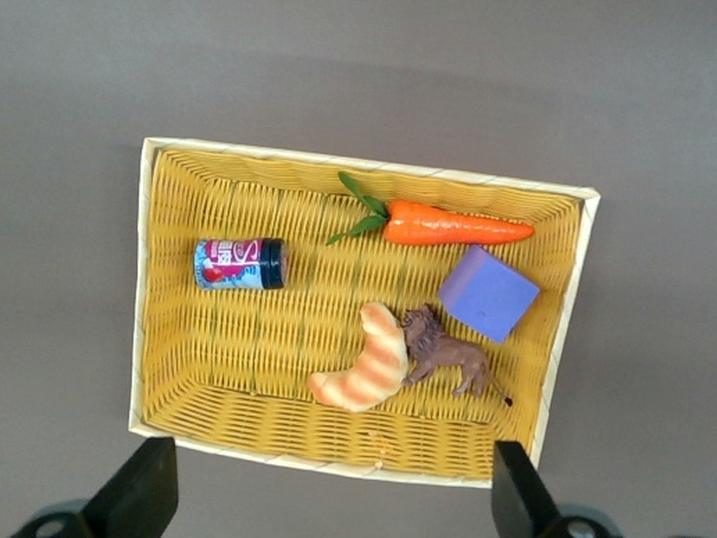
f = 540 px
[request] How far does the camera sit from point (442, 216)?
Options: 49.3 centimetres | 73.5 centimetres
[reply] 49.3 centimetres
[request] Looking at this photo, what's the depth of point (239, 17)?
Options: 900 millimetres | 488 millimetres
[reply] 488 millimetres
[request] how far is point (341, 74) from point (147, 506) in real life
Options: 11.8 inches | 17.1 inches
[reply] 17.1 inches
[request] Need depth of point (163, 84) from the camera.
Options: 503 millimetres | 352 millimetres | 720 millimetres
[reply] 503 millimetres
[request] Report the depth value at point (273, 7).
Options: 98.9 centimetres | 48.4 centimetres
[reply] 48.4 centimetres
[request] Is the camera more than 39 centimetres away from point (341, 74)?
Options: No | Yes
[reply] Yes
